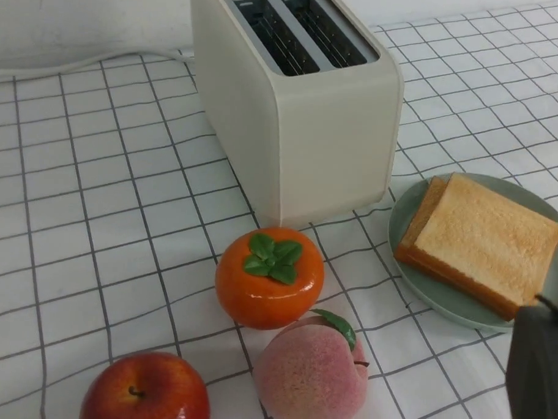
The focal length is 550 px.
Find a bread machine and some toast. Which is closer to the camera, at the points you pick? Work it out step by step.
Bread machine: pixel (301, 81), depth ~ 40.2 cm
Toast: pixel (483, 245), depth ~ 47.6 cm
Depths: 40.2 < 47.6
Closer: bread machine
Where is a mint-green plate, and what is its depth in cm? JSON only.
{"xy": [448, 301], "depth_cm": 46.5}
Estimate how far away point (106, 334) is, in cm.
42.9
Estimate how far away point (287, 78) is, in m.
0.40
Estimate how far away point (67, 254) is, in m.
0.48
